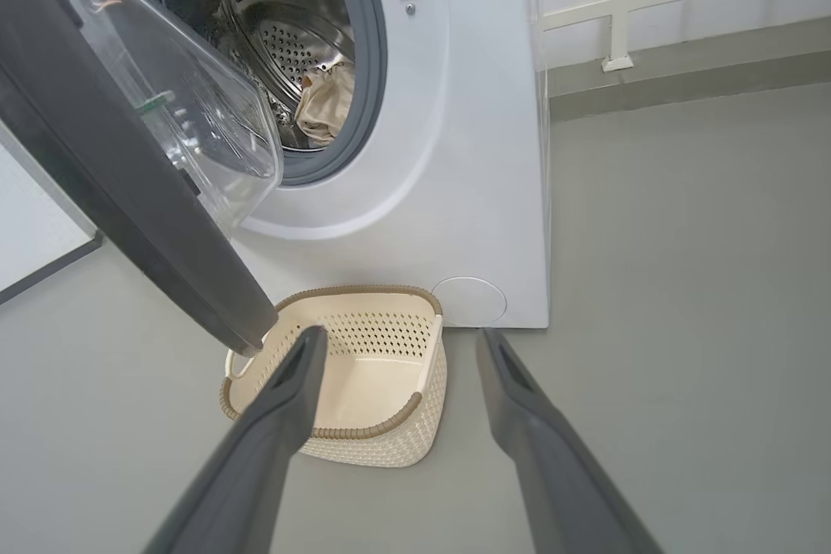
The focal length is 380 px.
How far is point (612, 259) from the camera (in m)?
0.586
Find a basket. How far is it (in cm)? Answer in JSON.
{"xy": [381, 398], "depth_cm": 54.0}
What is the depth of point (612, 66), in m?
0.871
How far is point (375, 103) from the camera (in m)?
0.377
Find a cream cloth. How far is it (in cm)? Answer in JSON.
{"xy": [326, 85], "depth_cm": 48.7}
